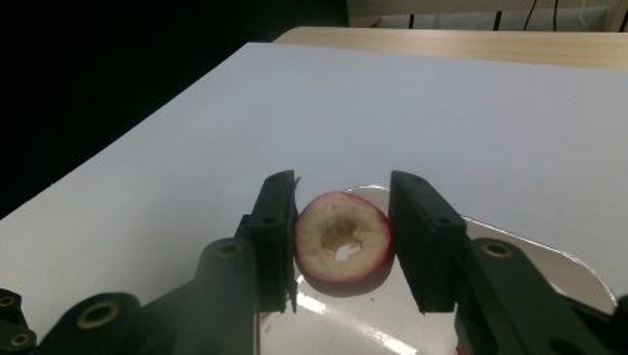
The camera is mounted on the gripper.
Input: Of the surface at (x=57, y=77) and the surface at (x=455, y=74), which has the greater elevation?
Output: the surface at (x=57, y=77)
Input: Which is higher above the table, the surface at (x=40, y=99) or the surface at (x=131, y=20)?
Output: the surface at (x=131, y=20)
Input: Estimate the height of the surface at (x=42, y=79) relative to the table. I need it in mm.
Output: ~60 mm
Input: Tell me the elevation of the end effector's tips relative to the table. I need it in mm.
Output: ~94 mm
